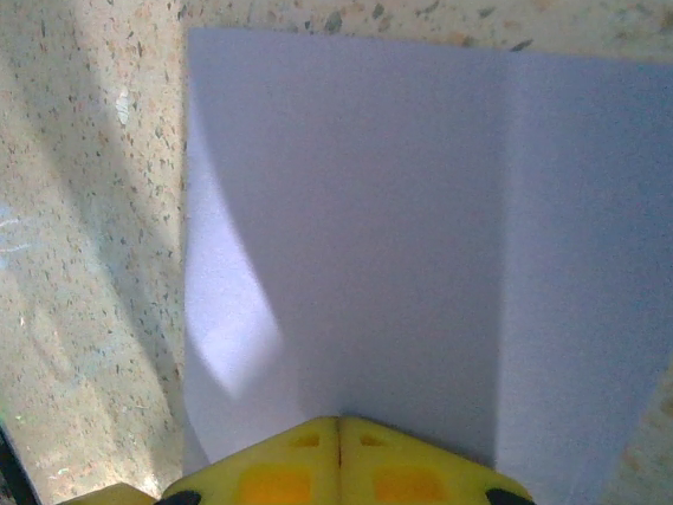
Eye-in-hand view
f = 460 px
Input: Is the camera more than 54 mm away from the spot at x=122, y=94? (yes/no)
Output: Yes.
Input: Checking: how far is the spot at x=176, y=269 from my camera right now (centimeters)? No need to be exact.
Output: 13
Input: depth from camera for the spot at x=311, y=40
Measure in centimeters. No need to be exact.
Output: 8
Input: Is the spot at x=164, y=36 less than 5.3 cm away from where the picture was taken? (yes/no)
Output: No.
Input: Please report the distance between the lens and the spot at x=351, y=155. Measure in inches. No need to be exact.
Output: 3
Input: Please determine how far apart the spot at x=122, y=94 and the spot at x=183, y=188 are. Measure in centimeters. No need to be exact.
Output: 4
